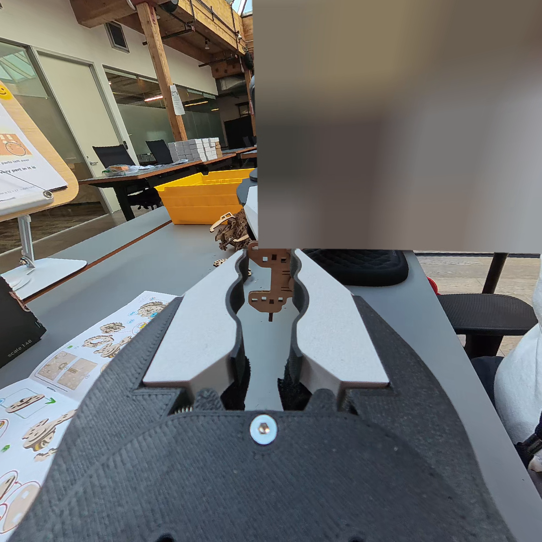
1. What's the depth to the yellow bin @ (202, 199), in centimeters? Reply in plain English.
The camera sees the yellow bin @ (202, 199) at a depth of 55 cm.
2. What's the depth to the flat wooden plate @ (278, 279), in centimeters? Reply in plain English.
The camera sees the flat wooden plate @ (278, 279) at a depth of 16 cm.
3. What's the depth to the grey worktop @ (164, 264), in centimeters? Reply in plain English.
The camera sees the grey worktop @ (164, 264) at a depth of 42 cm.
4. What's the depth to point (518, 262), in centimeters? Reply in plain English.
The camera sees point (518, 262) at a depth of 153 cm.
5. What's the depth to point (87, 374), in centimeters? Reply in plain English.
The camera sees point (87, 374) at a depth of 22 cm.
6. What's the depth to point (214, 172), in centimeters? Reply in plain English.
The camera sees point (214, 172) at a depth of 71 cm.
